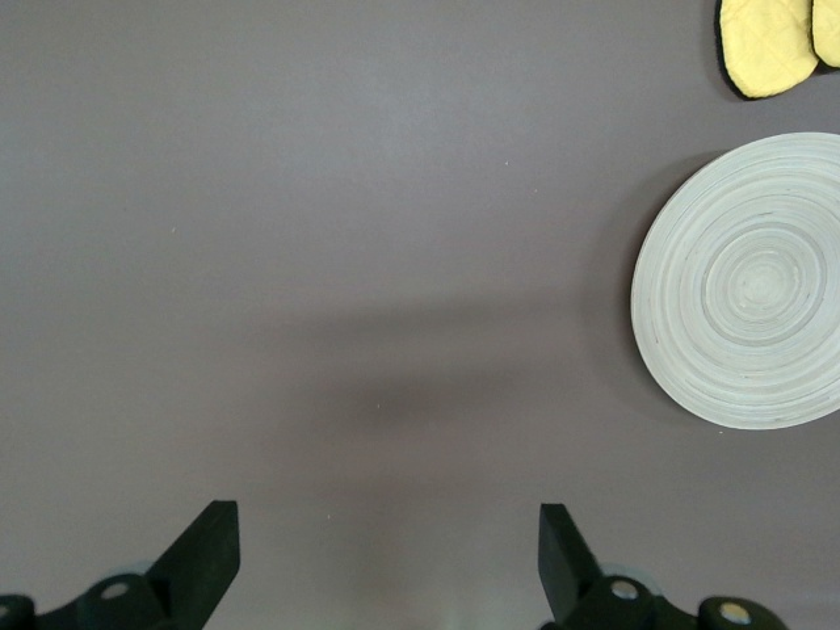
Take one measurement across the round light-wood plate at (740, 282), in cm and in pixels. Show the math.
Physical size: about 28.5 cm
Opposite edges: (735, 150), (735, 427)
Size in pixels = 427 - 150 = 277 px
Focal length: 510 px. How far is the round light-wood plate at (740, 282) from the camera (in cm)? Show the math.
Distance from the camera = focal length * physical size / size in pixels = 510 * 28.5 / 277 = 52.5 cm
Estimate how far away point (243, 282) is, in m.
0.53
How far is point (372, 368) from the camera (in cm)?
55.0
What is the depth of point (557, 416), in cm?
56.6
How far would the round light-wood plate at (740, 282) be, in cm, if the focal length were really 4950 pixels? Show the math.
Distance from the camera = focal length * physical size / size in pixels = 4950 * 28.5 / 277 = 509.3 cm
